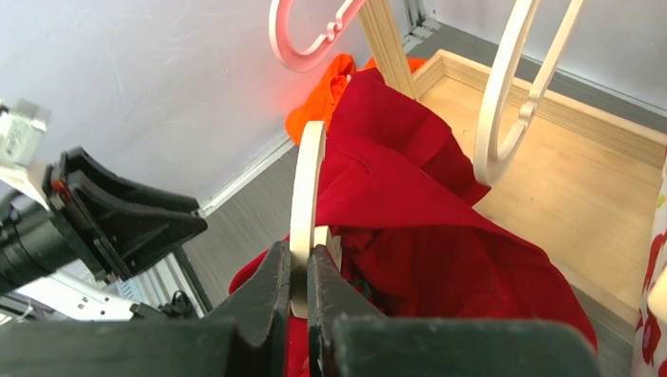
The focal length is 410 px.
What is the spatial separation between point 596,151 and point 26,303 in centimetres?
102.0

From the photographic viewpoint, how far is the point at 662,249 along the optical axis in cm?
31.5

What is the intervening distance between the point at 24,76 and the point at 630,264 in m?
0.858

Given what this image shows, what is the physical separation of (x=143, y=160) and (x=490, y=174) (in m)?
0.701

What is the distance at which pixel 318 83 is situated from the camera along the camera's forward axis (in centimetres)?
89.9

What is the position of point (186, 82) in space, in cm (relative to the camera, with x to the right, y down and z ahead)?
(-26.5, -19.1, 72.7)

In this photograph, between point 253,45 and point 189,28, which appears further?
point 253,45

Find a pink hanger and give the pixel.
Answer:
[282, 22]

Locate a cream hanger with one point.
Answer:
[306,187]

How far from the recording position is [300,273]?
0.108m

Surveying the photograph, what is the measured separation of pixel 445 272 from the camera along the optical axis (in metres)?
0.232

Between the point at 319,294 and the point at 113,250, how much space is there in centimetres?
29.3

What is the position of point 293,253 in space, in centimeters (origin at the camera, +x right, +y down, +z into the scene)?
(-1.2, 2.0, 12.7)

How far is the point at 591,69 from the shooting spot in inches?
27.20

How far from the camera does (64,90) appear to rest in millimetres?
618

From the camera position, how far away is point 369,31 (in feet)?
1.992

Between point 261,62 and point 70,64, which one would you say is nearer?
point 70,64

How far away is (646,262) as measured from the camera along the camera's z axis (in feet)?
1.696

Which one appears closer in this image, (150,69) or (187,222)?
(187,222)
